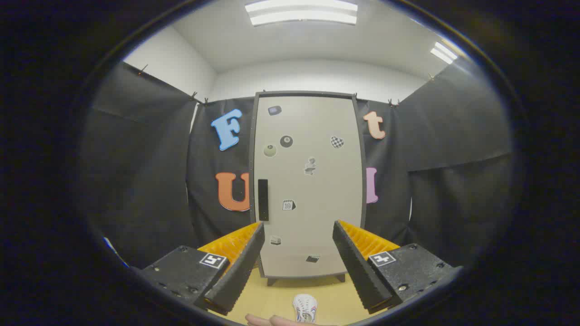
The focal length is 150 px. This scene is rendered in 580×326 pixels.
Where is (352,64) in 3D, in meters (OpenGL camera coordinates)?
(0.784, 1.632, -1.409)

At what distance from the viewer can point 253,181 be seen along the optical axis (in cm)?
46.0

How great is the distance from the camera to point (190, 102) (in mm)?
938

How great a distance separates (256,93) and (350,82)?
57.20 inches

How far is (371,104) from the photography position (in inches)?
42.35

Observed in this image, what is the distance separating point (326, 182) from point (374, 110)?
1062 mm

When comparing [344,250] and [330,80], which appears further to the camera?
[330,80]

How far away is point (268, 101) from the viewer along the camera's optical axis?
0.48 metres

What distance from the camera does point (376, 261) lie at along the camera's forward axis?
0.06m

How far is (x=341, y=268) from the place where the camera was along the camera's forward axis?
45.0 cm

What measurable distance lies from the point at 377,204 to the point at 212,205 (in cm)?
132.1

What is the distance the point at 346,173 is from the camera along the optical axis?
461mm

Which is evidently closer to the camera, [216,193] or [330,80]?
[216,193]

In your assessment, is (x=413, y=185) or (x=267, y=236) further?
(x=413, y=185)

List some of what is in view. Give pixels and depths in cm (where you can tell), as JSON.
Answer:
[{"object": "yellowish floor", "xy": [281, 294]}, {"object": "dark vertical handle", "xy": [263, 200], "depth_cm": 44.7}, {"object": "shoe cabinet", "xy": [309, 181], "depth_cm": 46.0}, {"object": "white patterned shoe", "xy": [304, 308]}]

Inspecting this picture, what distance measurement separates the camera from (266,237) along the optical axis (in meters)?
0.45

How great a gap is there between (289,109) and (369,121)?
0.88 meters

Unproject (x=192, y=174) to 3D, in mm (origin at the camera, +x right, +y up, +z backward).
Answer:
(-799, -55, -969)
